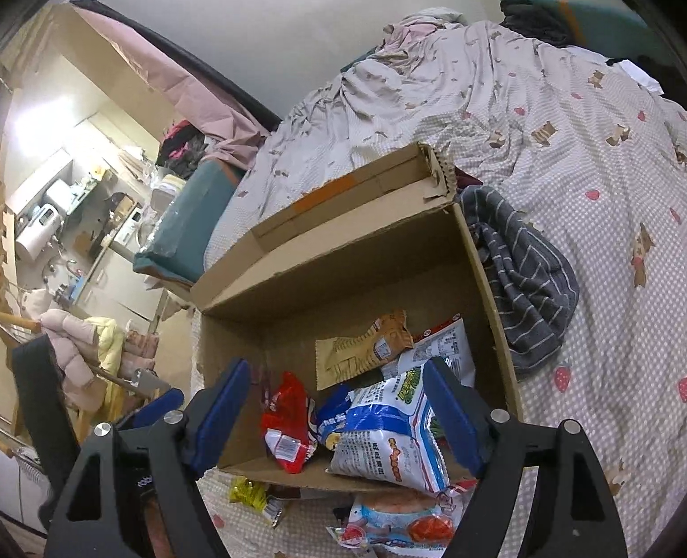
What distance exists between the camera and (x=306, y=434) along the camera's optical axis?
234mm

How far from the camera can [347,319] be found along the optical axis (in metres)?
0.307

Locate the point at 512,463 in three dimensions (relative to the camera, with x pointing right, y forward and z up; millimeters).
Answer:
(46, 51, -49)

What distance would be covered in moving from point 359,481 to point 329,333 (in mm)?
176

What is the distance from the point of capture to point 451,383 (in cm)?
9.1

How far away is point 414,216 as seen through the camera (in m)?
0.188

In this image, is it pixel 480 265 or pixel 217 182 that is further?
pixel 217 182

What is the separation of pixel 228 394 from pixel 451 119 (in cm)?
55.8

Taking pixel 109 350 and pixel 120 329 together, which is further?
pixel 120 329

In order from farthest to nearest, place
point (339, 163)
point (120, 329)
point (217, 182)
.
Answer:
point (120, 329)
point (217, 182)
point (339, 163)

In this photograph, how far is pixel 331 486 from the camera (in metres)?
0.165

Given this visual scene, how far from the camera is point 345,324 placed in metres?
0.307

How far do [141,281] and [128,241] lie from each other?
434mm

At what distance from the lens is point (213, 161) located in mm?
766

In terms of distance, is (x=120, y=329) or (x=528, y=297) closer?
(x=528, y=297)

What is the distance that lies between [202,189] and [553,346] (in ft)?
2.696

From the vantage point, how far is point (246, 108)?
99.1cm

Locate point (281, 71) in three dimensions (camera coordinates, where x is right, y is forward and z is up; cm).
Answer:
(-31.9, 112.1, 110.3)

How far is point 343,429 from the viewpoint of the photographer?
0.557 feet

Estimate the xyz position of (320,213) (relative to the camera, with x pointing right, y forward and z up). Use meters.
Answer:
(-0.033, 0.390, 0.095)

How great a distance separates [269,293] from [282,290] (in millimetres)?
14

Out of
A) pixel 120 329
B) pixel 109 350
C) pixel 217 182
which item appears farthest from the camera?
pixel 120 329

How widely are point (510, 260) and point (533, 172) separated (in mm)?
173
